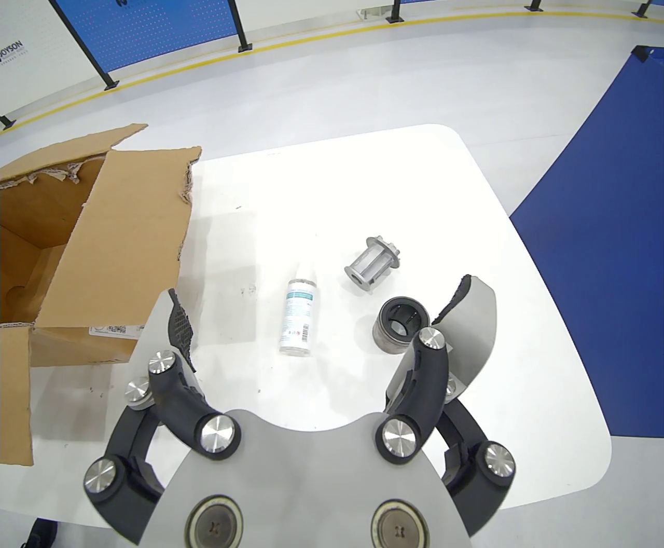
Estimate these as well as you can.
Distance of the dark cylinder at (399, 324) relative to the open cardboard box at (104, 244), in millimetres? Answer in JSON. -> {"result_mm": 320}
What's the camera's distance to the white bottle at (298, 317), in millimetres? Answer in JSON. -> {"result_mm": 308}
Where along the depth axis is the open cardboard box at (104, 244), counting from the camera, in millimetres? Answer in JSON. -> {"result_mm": 243}
